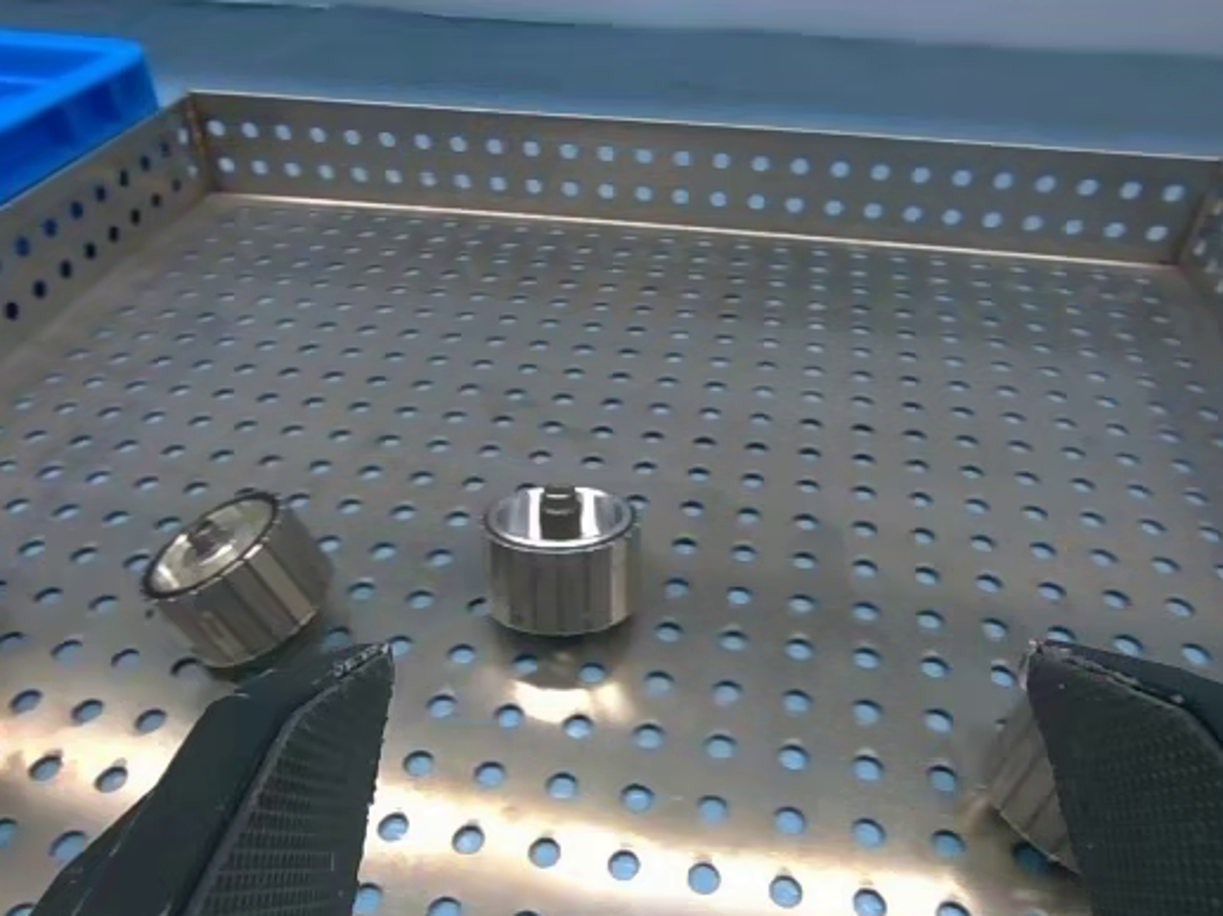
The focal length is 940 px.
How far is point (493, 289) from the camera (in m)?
0.357
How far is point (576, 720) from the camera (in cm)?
21.5
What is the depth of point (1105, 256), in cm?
37.5
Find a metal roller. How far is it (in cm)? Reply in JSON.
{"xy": [242, 578], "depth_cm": 20.5}
